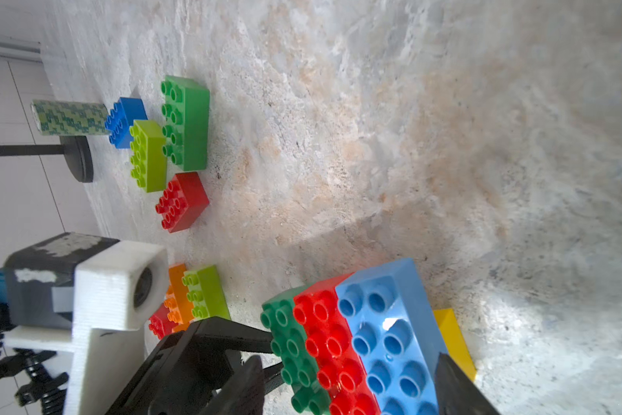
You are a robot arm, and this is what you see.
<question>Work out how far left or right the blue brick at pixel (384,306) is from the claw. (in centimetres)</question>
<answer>1.4 cm to the right</answer>
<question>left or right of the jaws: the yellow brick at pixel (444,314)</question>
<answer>right</answer>
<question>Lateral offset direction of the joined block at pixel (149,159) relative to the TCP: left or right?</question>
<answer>left</answer>
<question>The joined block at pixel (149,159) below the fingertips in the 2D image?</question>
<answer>no</answer>
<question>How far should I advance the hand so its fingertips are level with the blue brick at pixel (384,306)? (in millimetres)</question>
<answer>16 mm</answer>
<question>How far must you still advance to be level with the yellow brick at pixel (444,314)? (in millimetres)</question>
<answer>30 mm</answer>
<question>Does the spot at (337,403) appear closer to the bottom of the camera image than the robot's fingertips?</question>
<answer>yes</answer>
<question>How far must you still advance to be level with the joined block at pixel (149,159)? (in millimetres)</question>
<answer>206 mm</answer>
